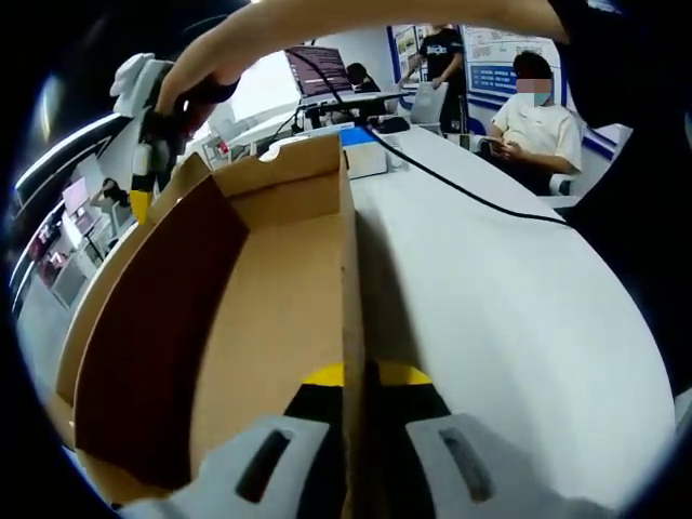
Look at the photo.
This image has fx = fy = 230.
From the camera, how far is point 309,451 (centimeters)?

It's roughly 4.7 centimeters from the lens.

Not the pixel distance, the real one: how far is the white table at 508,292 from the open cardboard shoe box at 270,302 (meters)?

That's roughly 0.192 meters.

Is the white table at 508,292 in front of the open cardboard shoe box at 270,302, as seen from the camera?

yes

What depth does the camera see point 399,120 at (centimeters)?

The camera is 53.8 centimeters from point 399,120.

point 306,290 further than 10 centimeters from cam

yes

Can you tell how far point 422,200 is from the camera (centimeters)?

Approximately 25.3 centimeters.

